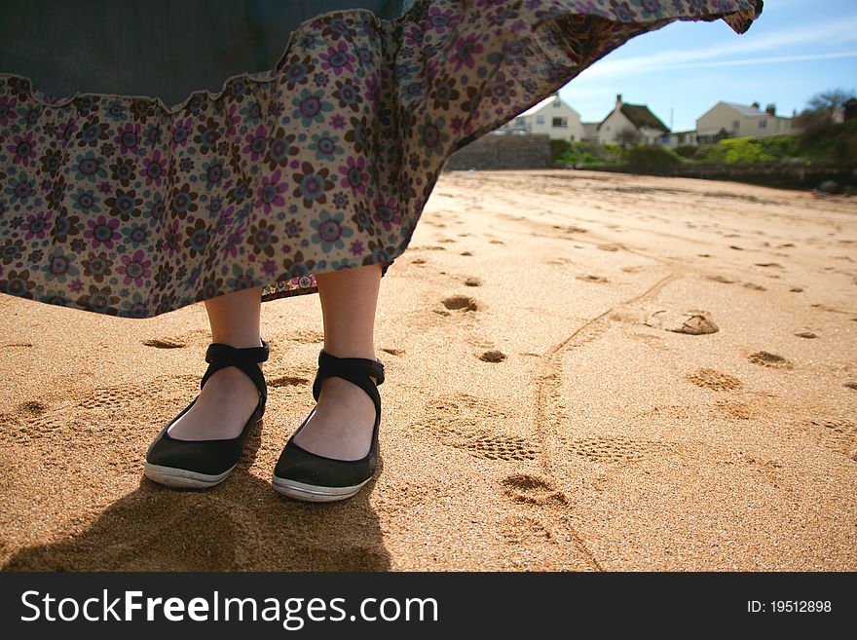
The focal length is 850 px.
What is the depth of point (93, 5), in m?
0.856
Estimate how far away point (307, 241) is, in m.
0.749
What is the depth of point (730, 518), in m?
0.834
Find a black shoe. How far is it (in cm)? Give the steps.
Position in the image: (326, 470)
Edge pixels: (309, 501), (363, 358)
Span in the image = sqrt((363 - 309)^2 + (501 - 358)^2) = 153 px
True span: about 15.0 cm
Distance from the camera = focal length * true span / span in the image = 850 * 15.0 / 153 = 83.3 cm
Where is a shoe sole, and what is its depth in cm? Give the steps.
Position in the image: (314, 490)
Edge pixels: (274, 488), (361, 488)
Span in the image = 361 - 274 = 87 px
True span: about 8.5 cm
Distance from the camera = focal length * true span / span in the image = 850 * 8.5 / 87 = 83.0 cm
